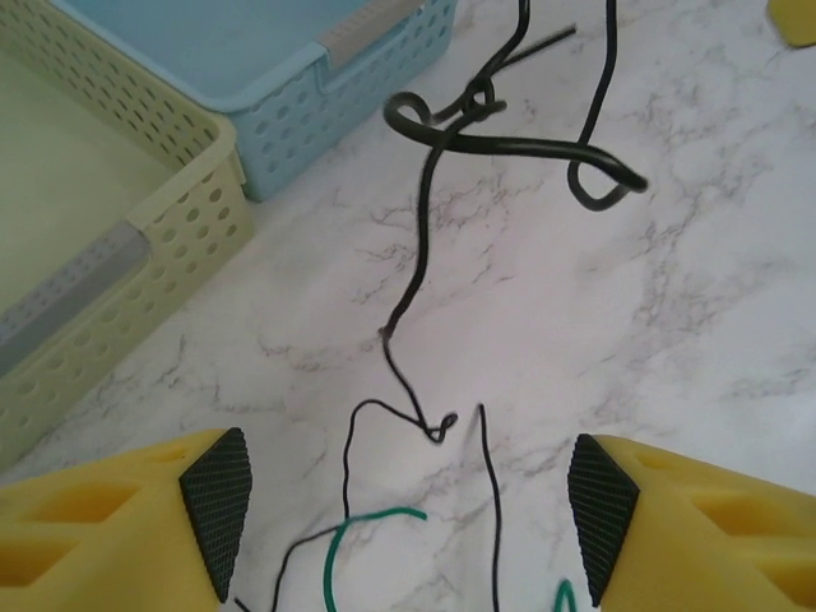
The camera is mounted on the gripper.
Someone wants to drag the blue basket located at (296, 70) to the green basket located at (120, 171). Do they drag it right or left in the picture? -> left
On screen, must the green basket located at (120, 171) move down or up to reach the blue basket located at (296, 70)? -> up
